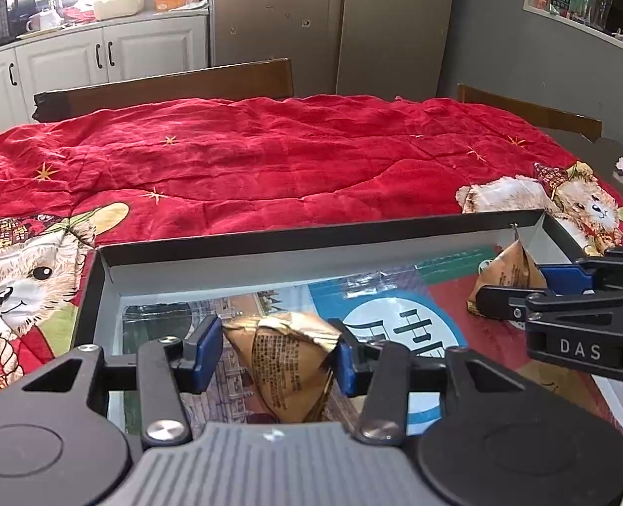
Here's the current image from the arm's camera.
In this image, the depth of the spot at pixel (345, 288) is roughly 9 inches.
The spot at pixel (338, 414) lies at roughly 6 inches from the camera.
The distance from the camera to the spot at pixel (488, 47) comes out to 44 inches.
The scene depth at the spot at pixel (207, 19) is 50 inches.
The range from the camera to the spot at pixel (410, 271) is 9 inches.
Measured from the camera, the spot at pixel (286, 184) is 12 inches away.
